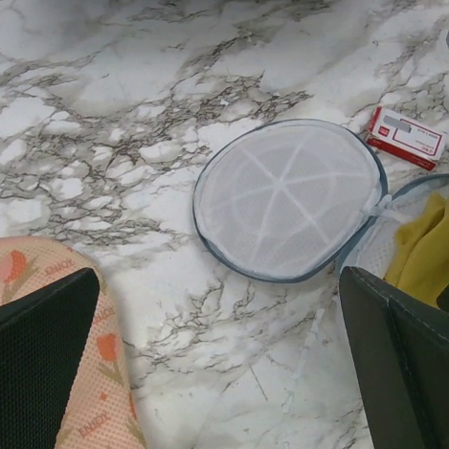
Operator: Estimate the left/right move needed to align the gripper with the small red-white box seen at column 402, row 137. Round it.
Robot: 17 cm right or so.
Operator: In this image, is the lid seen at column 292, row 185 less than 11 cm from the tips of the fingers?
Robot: no
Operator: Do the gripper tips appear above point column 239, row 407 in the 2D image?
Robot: Yes.
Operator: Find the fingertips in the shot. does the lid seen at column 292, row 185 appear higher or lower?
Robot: In the shot, the lid seen at column 292, row 185 appears higher than the fingertips.
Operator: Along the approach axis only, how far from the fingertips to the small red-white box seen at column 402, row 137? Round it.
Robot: I'd say 24 cm.
